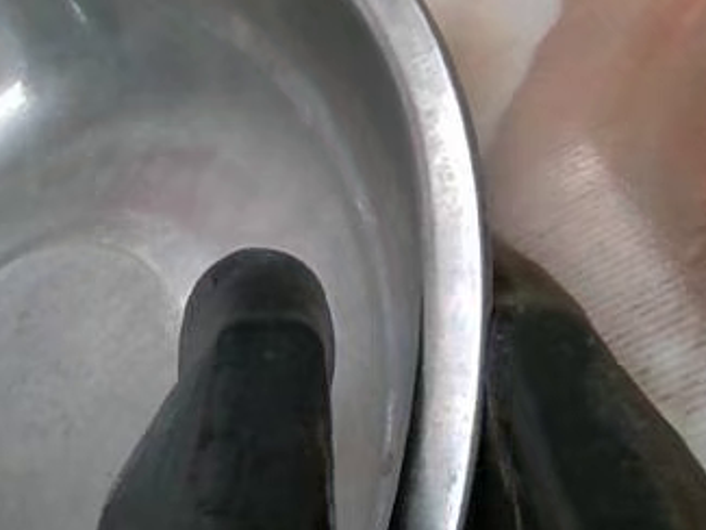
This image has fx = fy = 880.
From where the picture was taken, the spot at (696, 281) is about 11 centimetres away.
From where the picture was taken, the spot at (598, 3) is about 14 centimetres away.
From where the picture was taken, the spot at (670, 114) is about 12 centimetres away.
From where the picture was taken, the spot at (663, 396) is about 10 centimetres away.
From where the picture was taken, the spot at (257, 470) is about 6 centimetres away.
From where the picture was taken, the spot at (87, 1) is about 17 centimetres away.
